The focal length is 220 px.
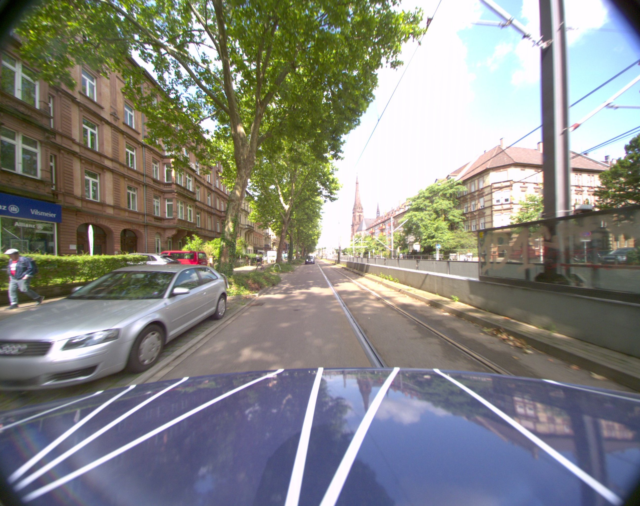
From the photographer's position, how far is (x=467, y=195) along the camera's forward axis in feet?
146

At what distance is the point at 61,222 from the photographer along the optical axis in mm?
12640

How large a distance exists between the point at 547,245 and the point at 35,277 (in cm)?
1292

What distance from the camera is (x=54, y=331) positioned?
2704 millimetres

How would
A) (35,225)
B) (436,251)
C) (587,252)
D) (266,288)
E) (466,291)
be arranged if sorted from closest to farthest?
(587,252) < (466,291) < (266,288) < (35,225) < (436,251)

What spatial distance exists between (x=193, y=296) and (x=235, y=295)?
4284mm

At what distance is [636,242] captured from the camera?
263cm

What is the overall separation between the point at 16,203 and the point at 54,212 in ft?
5.19

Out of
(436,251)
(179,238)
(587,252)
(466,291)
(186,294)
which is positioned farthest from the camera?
(436,251)

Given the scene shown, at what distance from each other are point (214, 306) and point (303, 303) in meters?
3.34

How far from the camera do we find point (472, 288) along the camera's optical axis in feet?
18.0

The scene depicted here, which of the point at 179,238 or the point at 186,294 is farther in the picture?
the point at 179,238

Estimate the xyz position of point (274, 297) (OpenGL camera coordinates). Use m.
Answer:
(-1.94, -1.76, -9.36)

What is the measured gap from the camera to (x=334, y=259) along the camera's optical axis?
41.6 m

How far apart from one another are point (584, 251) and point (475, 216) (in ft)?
155

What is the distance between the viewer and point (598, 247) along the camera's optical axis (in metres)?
2.99

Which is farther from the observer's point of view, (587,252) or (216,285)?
(216,285)

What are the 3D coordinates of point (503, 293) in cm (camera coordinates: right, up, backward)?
(371, -77, -458)

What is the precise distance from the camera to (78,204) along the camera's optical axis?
15277 mm

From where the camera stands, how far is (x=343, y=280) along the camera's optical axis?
1458 cm

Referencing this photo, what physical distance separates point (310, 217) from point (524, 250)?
38.1m

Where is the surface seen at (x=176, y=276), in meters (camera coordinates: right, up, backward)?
(-2.86, -0.41, -4.46)

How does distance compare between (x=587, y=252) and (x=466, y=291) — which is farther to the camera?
(x=466, y=291)
